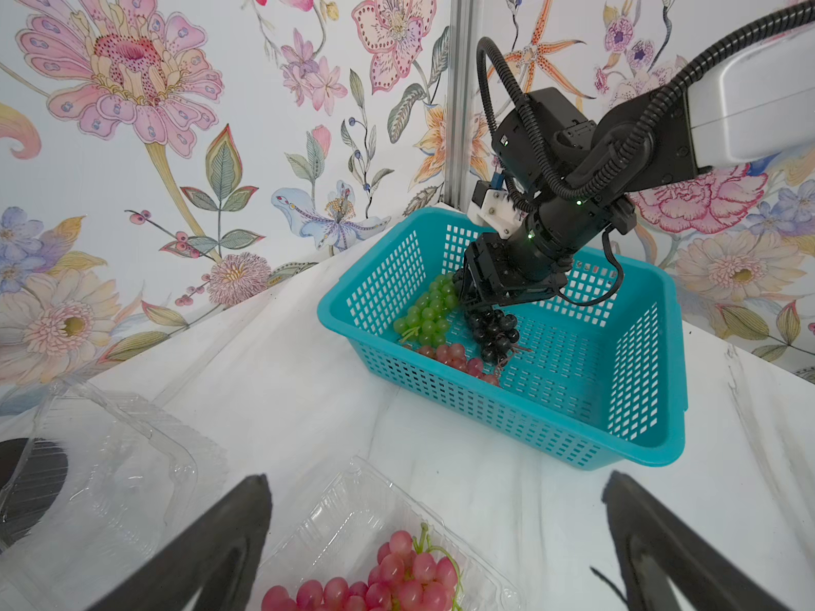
vertical distance from gripper axis to the container at column 363, row 510 (tool frame)? Round it. -> 22 cm down
Horizontal alignment with the teal basket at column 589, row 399 requires moving which way, left or right? -> right
At what distance from the camera does the teal basket appear? Round it. -> 41 cm
The container at column 363, row 510 is on the left or the right of the end effector? -> left
Distance from the jaw tips to the container at column 363, row 510 along the approach axis? Round it. -> 14 cm
